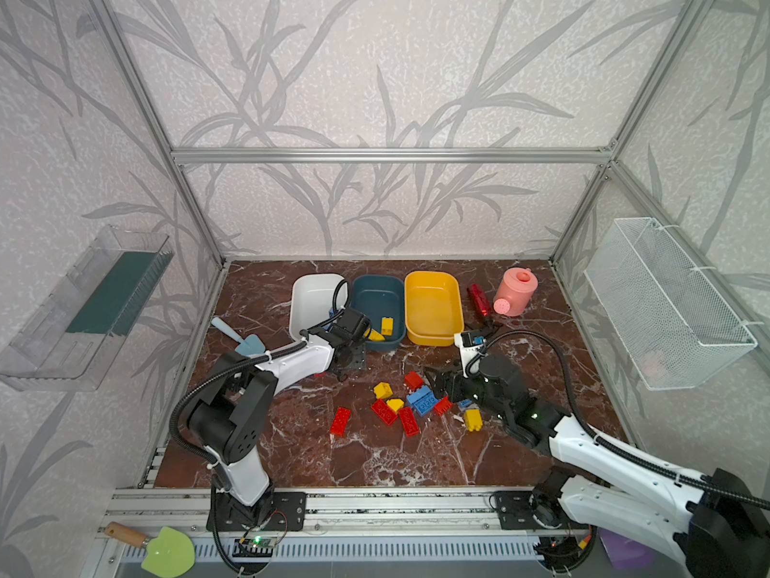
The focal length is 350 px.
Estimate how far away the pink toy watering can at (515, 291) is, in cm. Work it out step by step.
Real size ≈ 10.6 cm
Edge pixels: (498, 286), (532, 296)
Size in pixels = sqrt((532 - 498)^2 + (296 - 286)^2) = 35 px
Depth = focal length * real size / size in pixels = 350 * 10.6 / 35 = 106.0 cm
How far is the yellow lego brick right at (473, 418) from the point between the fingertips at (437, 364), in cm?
16.6
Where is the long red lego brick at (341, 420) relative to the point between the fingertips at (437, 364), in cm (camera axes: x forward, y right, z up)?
4.7, -22.3, -14.6
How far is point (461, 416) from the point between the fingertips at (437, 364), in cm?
17.5
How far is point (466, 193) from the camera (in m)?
1.086
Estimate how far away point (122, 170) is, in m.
0.805
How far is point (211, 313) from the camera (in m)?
1.108
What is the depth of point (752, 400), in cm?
63.4
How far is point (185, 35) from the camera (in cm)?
76.3
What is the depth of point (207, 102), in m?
0.875
